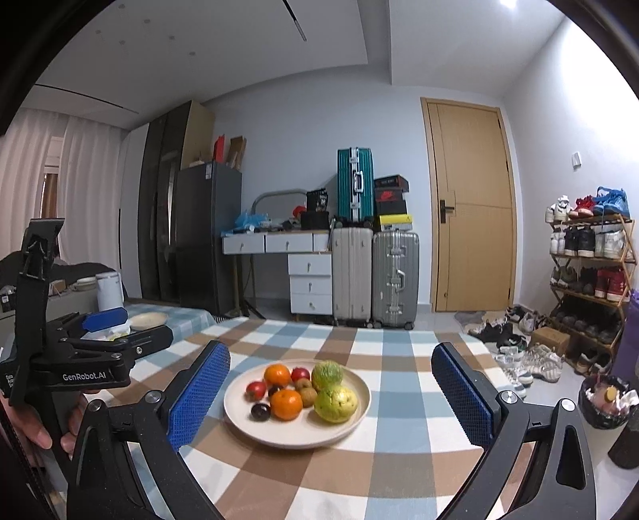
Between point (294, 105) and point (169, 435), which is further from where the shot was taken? point (294, 105)
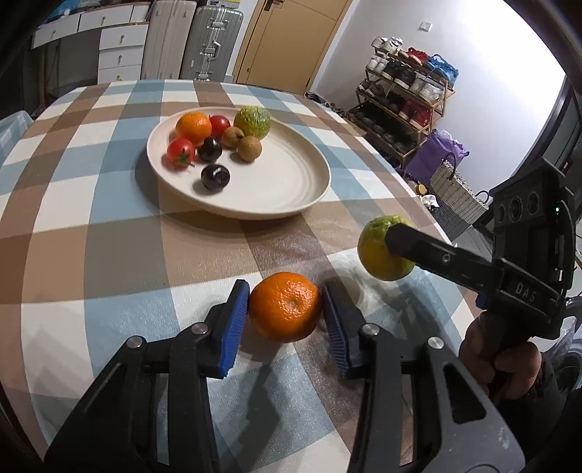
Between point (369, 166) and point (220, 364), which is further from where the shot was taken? point (369, 166)
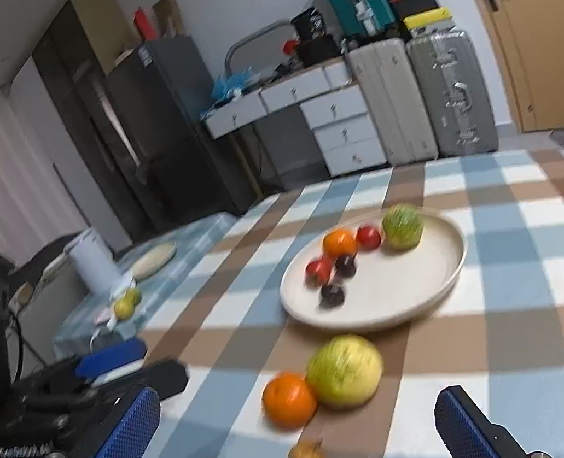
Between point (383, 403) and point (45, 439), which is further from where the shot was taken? point (383, 403)
